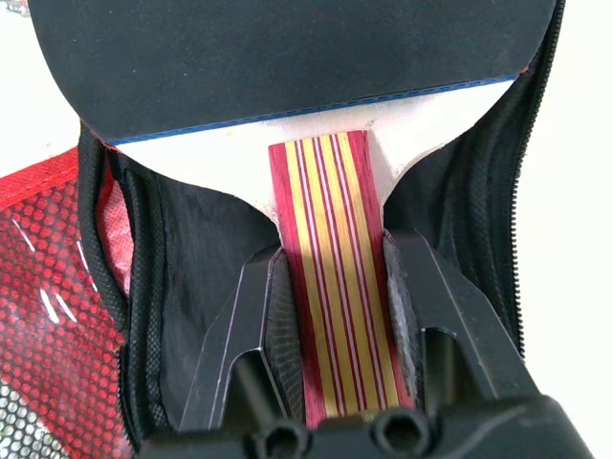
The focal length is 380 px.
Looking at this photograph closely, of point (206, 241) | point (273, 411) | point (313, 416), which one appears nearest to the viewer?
point (273, 411)

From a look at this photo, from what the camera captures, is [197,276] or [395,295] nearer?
[395,295]

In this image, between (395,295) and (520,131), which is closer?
(395,295)

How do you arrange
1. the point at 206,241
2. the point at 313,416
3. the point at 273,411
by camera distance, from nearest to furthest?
the point at 273,411 → the point at 313,416 → the point at 206,241

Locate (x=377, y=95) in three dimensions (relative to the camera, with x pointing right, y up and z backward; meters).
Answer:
(0.019, 0.034, -0.095)

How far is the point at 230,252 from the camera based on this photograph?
117 mm

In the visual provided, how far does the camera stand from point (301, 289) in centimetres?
8.9

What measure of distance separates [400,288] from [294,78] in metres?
0.057

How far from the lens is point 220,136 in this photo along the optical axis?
98 millimetres

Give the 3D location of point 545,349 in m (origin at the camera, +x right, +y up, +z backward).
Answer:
(0.075, -0.037, -0.114)

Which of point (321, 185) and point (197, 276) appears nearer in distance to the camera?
point (321, 185)

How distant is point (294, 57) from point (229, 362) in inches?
2.87

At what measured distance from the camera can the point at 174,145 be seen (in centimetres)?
9.9

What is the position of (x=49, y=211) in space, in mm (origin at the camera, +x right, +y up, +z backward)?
(-89, 6, -132)

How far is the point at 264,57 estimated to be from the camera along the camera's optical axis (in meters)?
0.094

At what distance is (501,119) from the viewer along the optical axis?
11.6cm

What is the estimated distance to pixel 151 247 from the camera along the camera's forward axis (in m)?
0.122

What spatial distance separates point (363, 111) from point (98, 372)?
118mm

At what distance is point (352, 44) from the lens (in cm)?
9.3

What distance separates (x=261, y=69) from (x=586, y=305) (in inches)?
4.67

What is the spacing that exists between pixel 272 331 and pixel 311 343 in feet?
0.073

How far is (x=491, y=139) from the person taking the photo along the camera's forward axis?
0.117 metres

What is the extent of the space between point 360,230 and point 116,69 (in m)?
0.074
